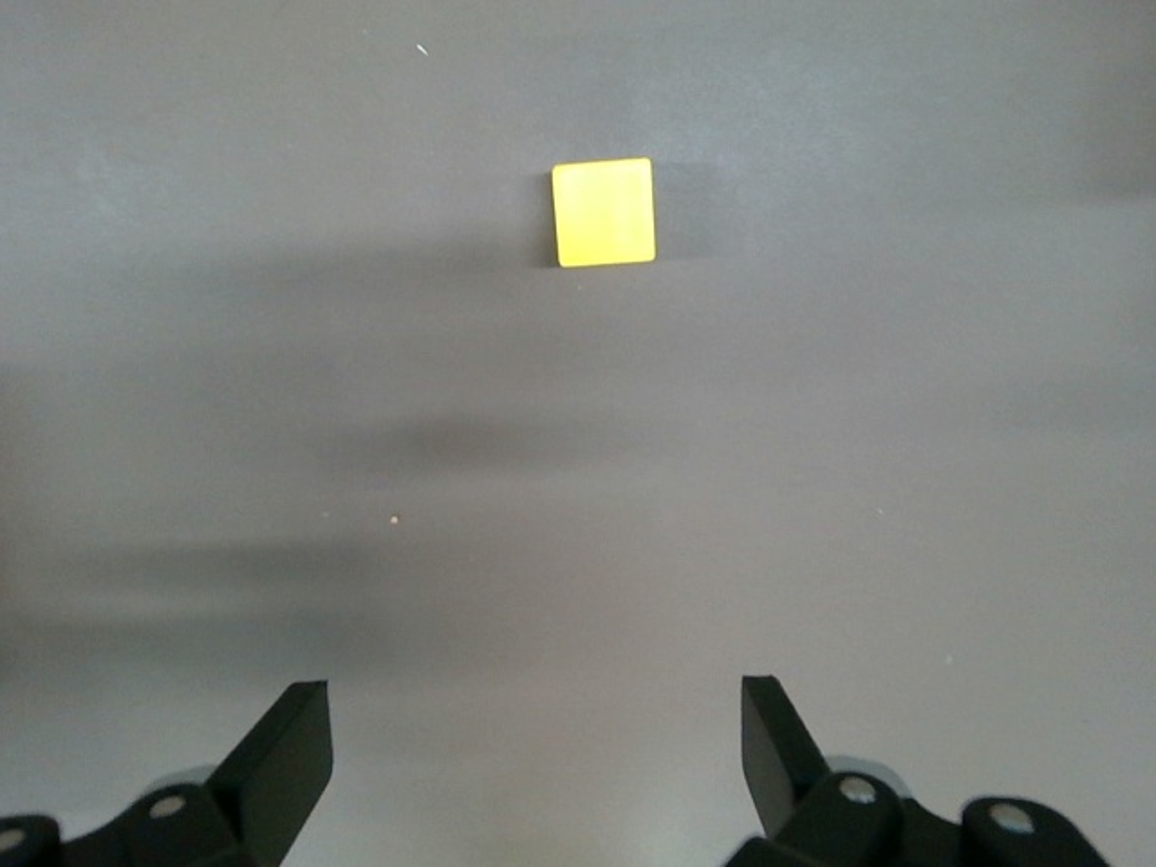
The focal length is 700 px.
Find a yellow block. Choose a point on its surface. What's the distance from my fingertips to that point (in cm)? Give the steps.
Where the fingertips would meet: at (536, 690), depth ≈ 16.4 cm
Yellow block: at (604, 199), depth ≈ 34.7 cm
Ahead = object depth - fingertip depth = 34.7 - 16.4 = 18.3 cm
Right of the fingertips ≈ 2.2 cm
Down from the fingertips ≈ -17.7 cm
Distance = √(ahead² + right² + down²) = √(18.3² + 2.2² + (-17.7)²) = 25.6 cm
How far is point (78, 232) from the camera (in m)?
0.402
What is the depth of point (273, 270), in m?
0.408
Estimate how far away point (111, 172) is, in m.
0.392
